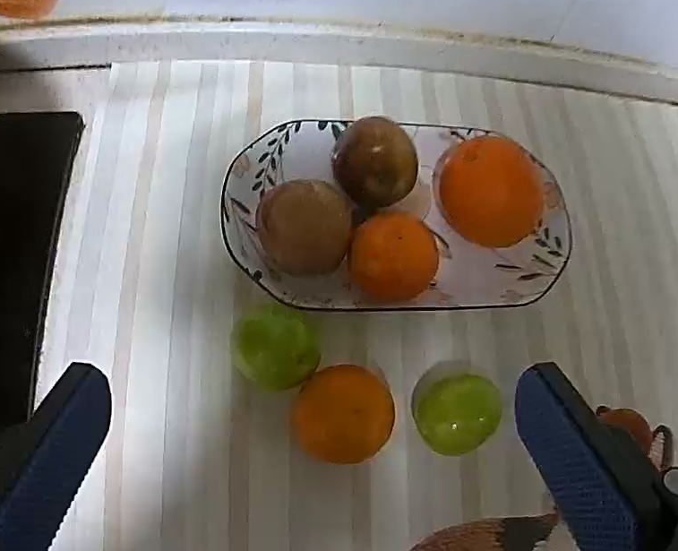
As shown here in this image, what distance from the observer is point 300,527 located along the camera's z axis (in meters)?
0.34

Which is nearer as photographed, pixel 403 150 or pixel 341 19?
pixel 403 150

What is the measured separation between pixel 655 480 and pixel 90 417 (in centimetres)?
10.6

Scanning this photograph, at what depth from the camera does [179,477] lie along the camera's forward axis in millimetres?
341

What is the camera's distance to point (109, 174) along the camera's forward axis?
41.3 cm

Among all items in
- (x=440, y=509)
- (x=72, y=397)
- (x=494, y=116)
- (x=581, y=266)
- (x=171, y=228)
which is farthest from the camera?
(x=494, y=116)

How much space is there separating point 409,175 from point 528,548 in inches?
11.51

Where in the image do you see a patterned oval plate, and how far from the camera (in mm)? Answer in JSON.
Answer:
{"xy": [538, 273], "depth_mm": 414}

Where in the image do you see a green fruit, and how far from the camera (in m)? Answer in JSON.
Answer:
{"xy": [274, 348], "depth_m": 0.335}

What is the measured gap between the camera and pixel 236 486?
0.34 meters

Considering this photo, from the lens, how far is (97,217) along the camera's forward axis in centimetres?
39.9

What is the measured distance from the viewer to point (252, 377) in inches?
13.31

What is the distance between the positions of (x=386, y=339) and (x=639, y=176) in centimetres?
32.0

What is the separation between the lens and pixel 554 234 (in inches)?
16.76

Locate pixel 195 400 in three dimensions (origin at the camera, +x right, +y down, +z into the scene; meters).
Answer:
(-0.097, 0.087, 0.362)

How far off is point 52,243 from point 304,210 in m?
0.20

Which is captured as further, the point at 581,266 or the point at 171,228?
the point at 581,266

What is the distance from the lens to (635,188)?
485 millimetres

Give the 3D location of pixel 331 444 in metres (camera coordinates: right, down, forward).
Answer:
(-0.004, 0.103, 0.324)

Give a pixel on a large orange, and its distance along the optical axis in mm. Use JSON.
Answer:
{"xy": [489, 188], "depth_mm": 372}
